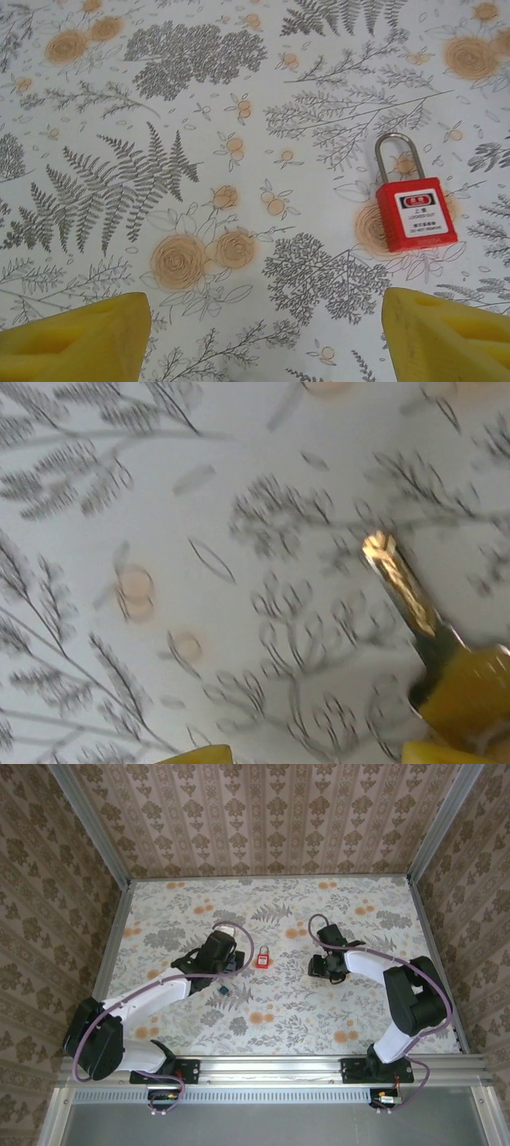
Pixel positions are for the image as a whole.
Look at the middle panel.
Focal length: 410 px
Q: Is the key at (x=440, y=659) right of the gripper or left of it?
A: right
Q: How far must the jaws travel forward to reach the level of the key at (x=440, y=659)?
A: 6mm
